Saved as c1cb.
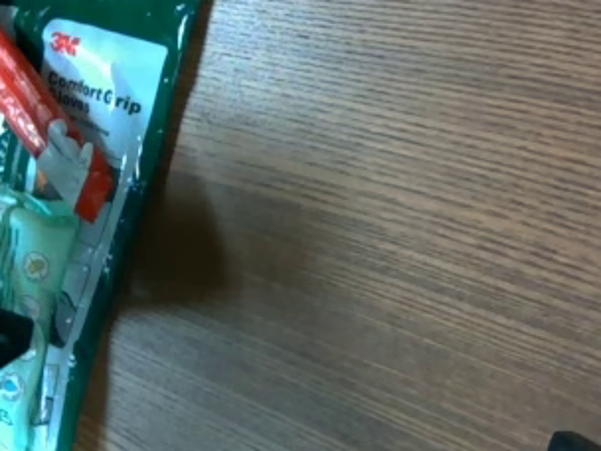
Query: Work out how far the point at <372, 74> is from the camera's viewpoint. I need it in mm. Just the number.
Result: 224
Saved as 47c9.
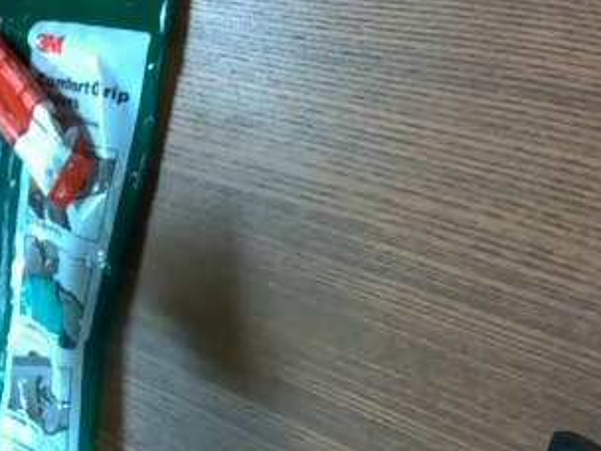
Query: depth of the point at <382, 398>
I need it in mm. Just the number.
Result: 230
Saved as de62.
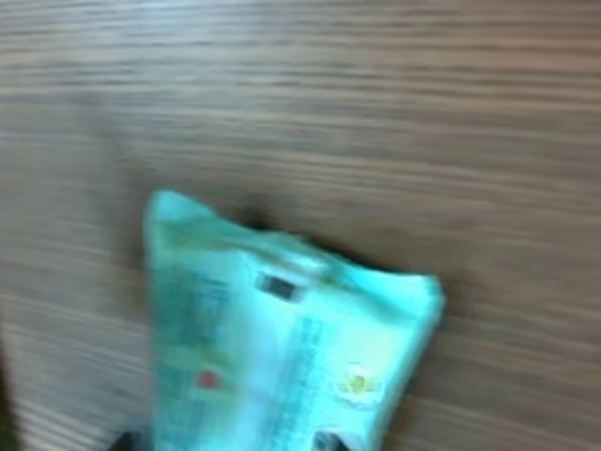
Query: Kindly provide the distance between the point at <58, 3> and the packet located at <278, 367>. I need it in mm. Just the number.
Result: 142
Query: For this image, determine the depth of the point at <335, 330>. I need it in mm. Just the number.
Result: 168
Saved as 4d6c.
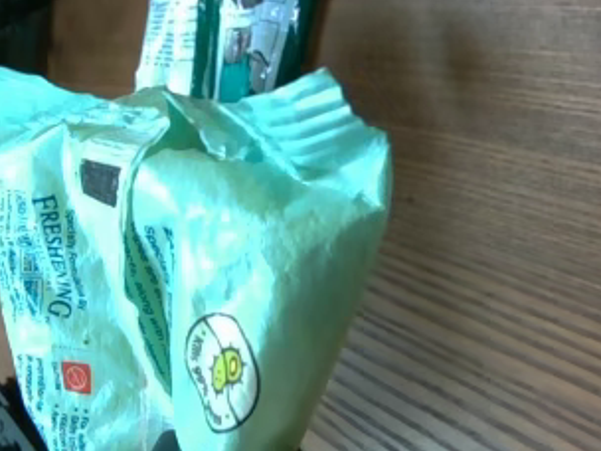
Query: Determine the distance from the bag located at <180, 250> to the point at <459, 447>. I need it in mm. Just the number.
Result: 195
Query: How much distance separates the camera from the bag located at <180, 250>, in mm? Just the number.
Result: 80
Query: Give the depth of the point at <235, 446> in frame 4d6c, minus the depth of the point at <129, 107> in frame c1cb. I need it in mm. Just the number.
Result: -174
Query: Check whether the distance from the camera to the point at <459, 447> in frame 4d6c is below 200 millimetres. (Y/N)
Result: N.
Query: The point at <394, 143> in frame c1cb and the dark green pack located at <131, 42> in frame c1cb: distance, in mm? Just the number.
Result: 110
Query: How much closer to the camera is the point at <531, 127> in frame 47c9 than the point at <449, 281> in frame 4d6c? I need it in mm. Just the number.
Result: 41
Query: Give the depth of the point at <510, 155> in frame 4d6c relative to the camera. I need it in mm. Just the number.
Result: 233
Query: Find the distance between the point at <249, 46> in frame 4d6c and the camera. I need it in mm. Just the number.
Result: 307
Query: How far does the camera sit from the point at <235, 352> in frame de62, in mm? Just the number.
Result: 178
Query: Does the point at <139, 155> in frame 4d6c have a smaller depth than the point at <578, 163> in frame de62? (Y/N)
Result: Y.
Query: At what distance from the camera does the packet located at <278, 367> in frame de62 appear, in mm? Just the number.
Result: 175
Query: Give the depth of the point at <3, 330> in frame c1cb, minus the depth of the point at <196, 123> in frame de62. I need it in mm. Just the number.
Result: 43
